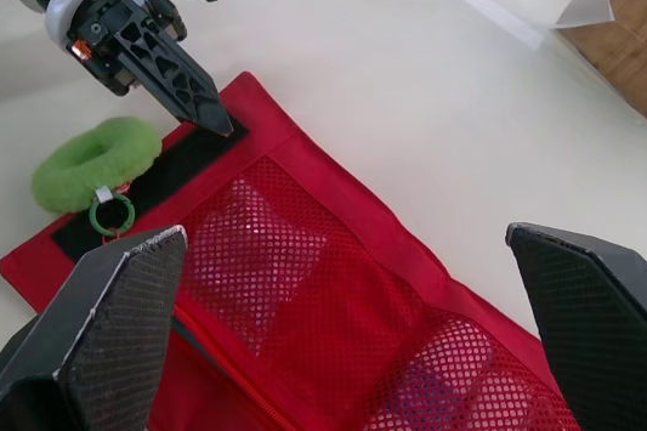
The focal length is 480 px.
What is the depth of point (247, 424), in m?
0.234
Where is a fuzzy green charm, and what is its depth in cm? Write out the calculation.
Location: (118, 151)
Edge pixels: (35, 201), (153, 127)
Size in the image = √((153 - 35)² + (201 - 127)²) = 139 px
True size ≈ 8.0 cm
Distance from the camera = focal length · true size / size in the image = 480 · 8.0 / 139 = 27.6 cm
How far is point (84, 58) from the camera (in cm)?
27.4
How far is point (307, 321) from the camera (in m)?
0.267
